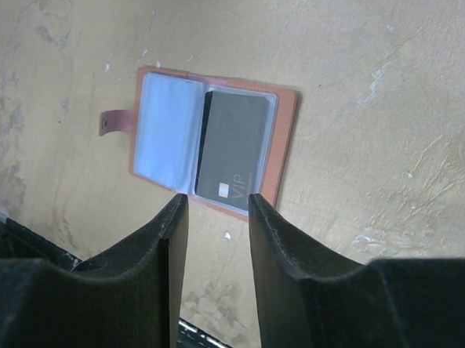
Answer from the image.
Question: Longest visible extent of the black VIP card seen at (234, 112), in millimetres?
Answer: 85 mm

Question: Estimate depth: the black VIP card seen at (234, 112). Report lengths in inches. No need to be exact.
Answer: 10 in

